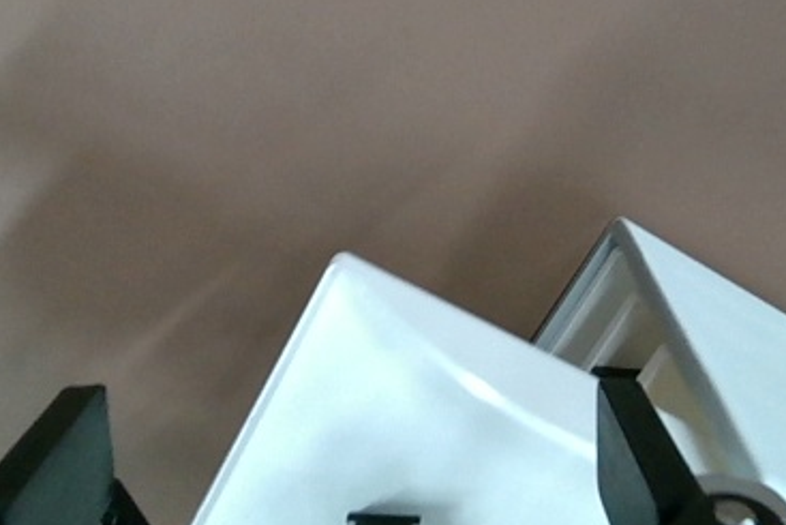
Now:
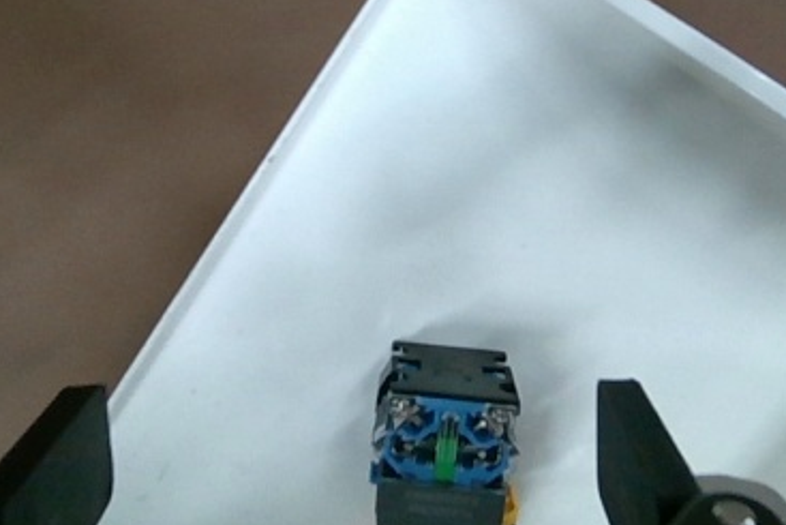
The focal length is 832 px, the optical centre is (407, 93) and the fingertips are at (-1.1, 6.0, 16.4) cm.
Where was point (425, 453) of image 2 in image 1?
out of view
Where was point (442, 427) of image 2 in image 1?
out of view
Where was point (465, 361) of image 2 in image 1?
out of view
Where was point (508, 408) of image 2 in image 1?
out of view
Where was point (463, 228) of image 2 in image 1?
[387, 446]
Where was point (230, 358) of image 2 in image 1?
out of view
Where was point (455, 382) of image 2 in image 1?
out of view
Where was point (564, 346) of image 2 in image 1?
[461, 513]
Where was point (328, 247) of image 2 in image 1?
[301, 465]
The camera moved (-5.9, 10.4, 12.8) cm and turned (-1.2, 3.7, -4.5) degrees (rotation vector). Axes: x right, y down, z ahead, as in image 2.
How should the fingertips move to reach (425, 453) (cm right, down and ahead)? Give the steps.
Match in image 1: out of view, so can't triangulate
Depth: about 20.6 cm
Right of the camera = (x - centre x) * depth / focal length = (425 - 407) * 20.6 / 832 = 0.4 cm
Down from the camera = (y - centre y) * depth / focal length = (453 - 93) * 20.6 / 832 = 8.9 cm
Offset = (right, down, depth) - fingertips = (0.4, 8.9, 20.6) - (-1.1, 6.0, 16.4) = (1.5, 2.9, 4.2) cm
Between the fingers? no
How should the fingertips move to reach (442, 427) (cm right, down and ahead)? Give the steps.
Match in image 1: out of view, so can't triangulate
Depth: about 20.5 cm
Right of the camera = (x - centre x) * depth / focal length = (442 - 407) * 20.5 / 832 = 0.9 cm
Down from the camera = (y - centre y) * depth / focal length = (427 - 93) * 20.5 / 832 = 8.2 cm
Offset = (right, down, depth) - fingertips = (0.9, 8.2, 20.5) - (-1.1, 6.0, 16.4) = (2.0, 2.2, 4.1) cm
Between the fingers? no
